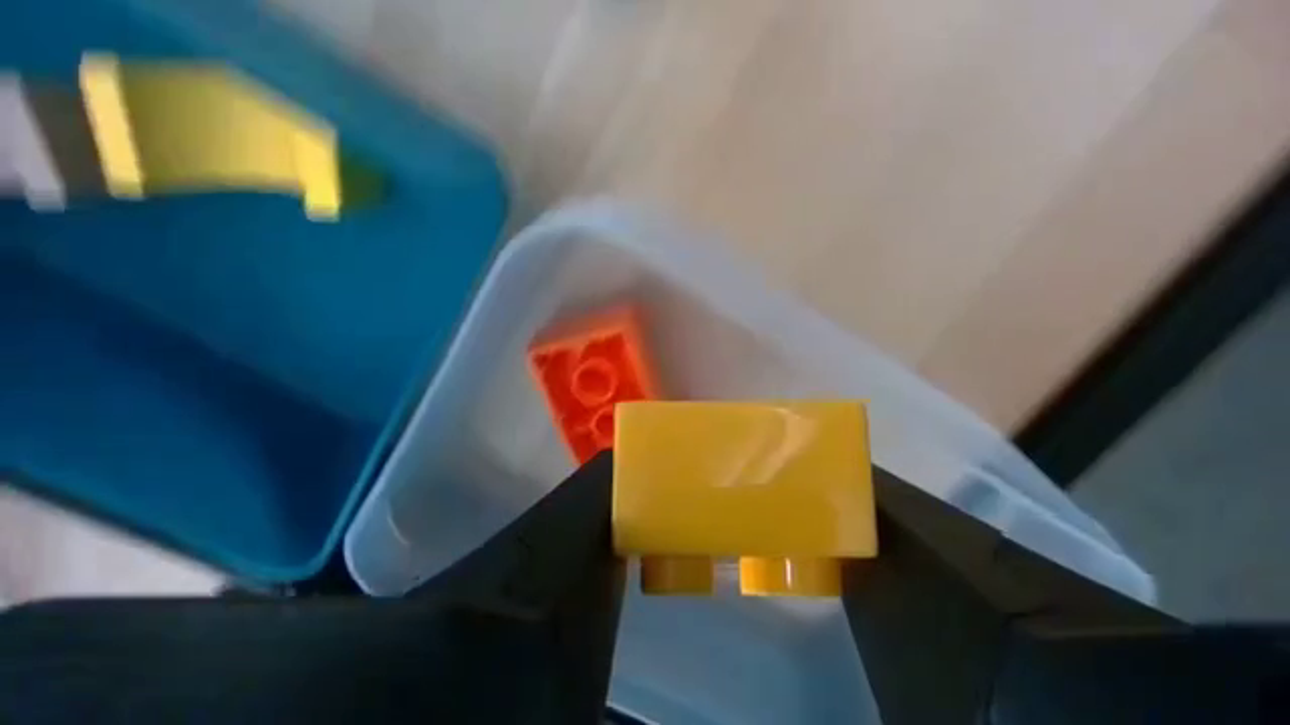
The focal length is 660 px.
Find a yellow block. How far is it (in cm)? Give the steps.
Position in the image: (194, 131)
Edge pixels: (91, 122), (335, 149)
Size in pixels = √((335 − 91)² + (149 − 122)²) = 245 px
Real size ≈ 5.9 cm
Distance from the camera = focal length × real size ÷ size in pixels = 660 × 5.9 ÷ 245 = 15.9 cm
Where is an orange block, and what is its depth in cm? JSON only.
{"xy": [589, 361], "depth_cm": 19.6}
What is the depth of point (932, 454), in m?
0.227
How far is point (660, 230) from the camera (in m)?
0.196
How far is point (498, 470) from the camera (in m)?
0.241
